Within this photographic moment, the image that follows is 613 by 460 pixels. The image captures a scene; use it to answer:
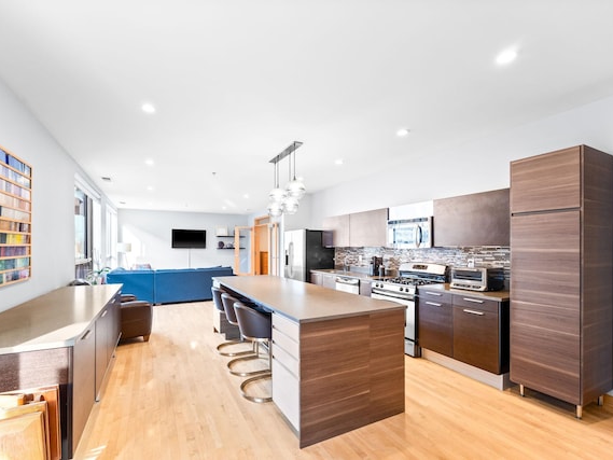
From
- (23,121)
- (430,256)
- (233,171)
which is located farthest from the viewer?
(233,171)

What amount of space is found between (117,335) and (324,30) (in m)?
4.00

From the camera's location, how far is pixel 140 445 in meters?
2.05

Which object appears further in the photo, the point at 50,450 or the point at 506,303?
the point at 506,303

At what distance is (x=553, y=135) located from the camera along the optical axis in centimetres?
311

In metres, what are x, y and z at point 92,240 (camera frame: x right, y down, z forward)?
(-4.20, 0.21, 5.98)

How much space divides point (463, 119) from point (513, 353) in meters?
2.25

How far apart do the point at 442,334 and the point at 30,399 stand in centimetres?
349

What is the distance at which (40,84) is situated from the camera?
2.35 m

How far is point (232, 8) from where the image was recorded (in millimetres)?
1622

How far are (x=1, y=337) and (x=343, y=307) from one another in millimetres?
2118

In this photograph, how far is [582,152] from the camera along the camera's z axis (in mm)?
2462

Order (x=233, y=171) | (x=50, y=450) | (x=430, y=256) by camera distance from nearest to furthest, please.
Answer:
(x=50, y=450) → (x=430, y=256) → (x=233, y=171)

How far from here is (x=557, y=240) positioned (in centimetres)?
259

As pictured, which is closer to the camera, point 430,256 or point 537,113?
point 537,113

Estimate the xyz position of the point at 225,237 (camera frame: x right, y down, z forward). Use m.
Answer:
(-3.04, 0.28, 11.59)

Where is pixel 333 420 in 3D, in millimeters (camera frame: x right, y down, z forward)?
(187, 1333, 2180)

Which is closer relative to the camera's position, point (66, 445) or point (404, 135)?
point (66, 445)

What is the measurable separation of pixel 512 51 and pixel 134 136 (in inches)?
142

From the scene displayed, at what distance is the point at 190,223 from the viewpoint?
36.2 feet

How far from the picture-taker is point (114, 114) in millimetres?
2919

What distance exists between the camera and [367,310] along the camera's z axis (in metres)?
2.32

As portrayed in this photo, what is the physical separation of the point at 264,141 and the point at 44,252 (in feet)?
8.54
